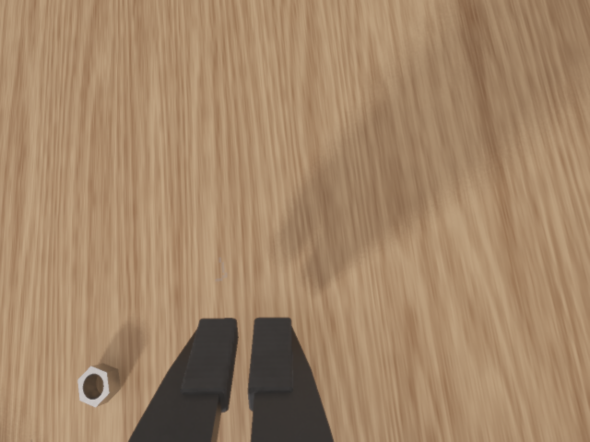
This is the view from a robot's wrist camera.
Operator: Identify whether the nut is left or right of the gripper in the image.
Robot: Left, no doubt.
Operator: alignment move for the point at (191, 40)? (Unit: cm)
Robot: Shift it 2.1 cm to the left and 6.0 cm up.
Operator: how far ahead along the gripper direction is the point at (191, 40)
(Unit: cm)
Robot: 7.3 cm in the pointing direction.
Operator: Shift the hand to face the point at (321, 285): how much over and up or down? (Unit: cm)
Robot: Move 2.0 cm to the right and 0.5 cm up to align with the point at (321, 285).
Operator: Report fingertip-to-point at (333, 39) range. (Unit: cm)
Robot: My estimate: 8.8 cm.
Operator: how far ahead along the gripper direction is the point at (321, 285)
(Unit: cm)
Robot: About 1.0 cm.
Operator: Vertically, in the gripper's view, how far is the nut from the jaws' center line? (Unit: cm)
Robot: It's 2.6 cm down.
